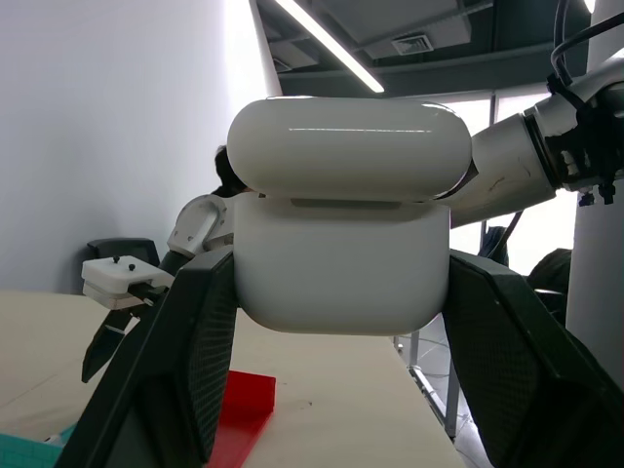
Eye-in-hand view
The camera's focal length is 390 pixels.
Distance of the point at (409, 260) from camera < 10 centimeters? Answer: Yep
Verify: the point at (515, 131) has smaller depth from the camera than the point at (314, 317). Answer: Nope
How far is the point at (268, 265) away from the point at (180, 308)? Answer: Around 2.5 centimeters
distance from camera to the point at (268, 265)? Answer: Around 8.7 centimeters
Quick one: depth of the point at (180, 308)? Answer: Around 6.7 centimeters
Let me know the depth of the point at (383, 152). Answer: Around 7.4 centimeters
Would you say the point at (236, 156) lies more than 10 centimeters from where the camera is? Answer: Nope
